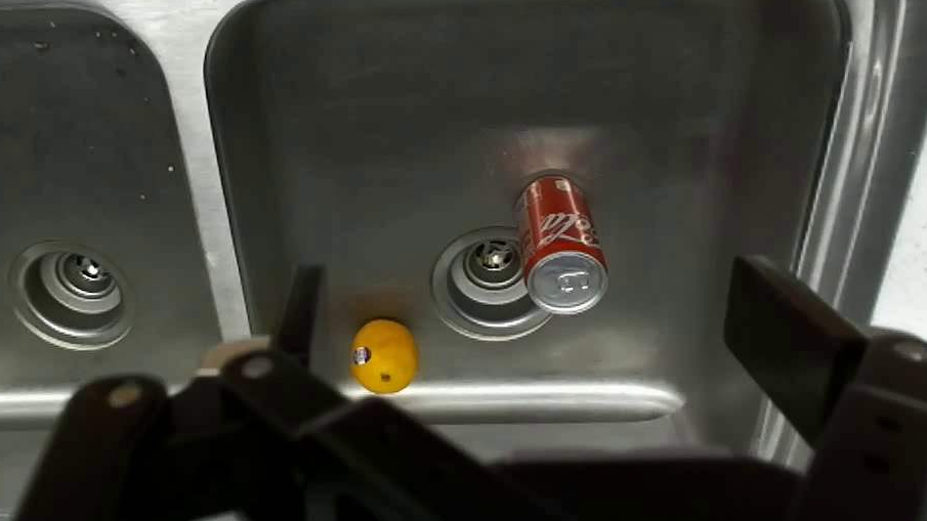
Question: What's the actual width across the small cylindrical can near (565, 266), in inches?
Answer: 2.0 inches.

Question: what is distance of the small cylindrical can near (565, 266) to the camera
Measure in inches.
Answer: 19.9 inches.

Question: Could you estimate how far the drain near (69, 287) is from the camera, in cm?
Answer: 69.2 centimeters.

